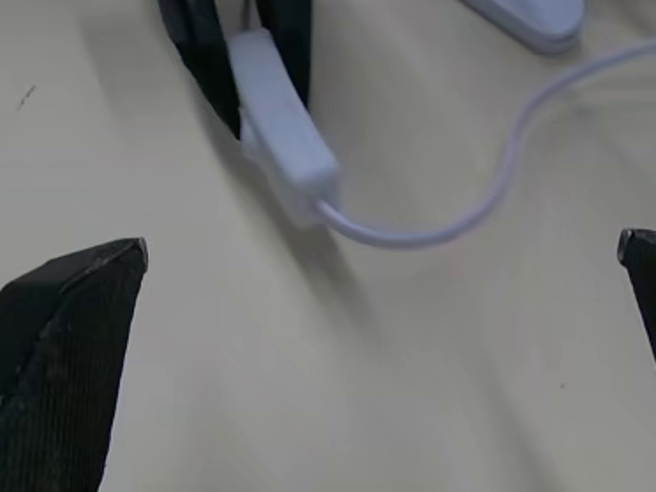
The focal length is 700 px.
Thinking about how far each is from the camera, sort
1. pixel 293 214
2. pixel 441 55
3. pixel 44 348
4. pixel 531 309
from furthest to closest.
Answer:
1. pixel 441 55
2. pixel 531 309
3. pixel 293 214
4. pixel 44 348

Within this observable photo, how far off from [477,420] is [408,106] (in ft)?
0.377

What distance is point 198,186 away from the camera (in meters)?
0.229

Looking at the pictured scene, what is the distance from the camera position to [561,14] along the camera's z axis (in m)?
0.273

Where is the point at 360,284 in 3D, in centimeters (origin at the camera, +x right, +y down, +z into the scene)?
(1.0, 1.2, 22.0)

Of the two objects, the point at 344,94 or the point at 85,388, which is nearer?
the point at 85,388

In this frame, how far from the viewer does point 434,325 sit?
0.216m

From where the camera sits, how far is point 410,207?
235 millimetres

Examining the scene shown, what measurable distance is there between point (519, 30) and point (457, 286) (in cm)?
11.9

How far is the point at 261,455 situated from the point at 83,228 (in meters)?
0.089

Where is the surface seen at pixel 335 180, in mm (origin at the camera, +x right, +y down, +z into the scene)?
(2, -17, 175)

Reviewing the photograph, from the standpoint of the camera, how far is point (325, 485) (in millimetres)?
189

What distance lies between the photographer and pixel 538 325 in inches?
8.69

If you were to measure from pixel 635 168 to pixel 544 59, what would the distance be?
0.059 metres

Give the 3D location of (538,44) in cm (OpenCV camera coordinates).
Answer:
(8.5, -8.1, 27.7)

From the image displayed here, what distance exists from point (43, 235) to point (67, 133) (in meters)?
0.040

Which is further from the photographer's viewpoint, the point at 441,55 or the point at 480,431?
the point at 441,55

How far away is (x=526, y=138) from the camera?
0.257 meters

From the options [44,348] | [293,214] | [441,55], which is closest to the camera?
[44,348]

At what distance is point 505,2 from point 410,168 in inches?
3.52

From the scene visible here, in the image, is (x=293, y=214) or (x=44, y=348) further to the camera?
(x=293, y=214)

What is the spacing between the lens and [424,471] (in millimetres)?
195

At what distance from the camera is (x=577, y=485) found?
0.651 feet
